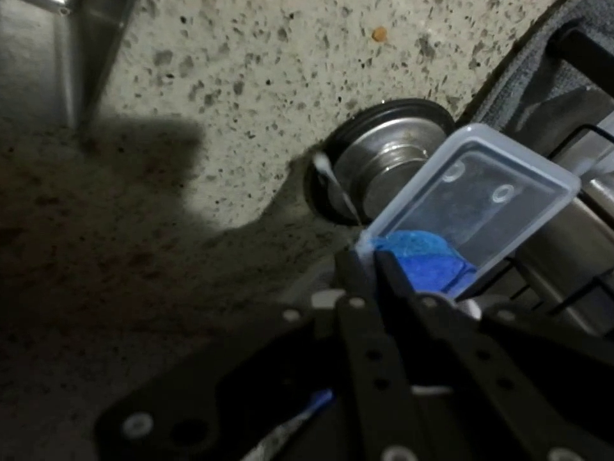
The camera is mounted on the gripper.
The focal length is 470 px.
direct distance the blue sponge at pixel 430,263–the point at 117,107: 13.7 cm
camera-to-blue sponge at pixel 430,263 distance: 18.1 cm
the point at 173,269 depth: 26.5 cm
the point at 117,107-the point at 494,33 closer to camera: the point at 117,107
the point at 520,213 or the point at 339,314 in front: the point at 339,314
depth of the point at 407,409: 8.1 cm
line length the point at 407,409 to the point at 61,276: 21.4 cm
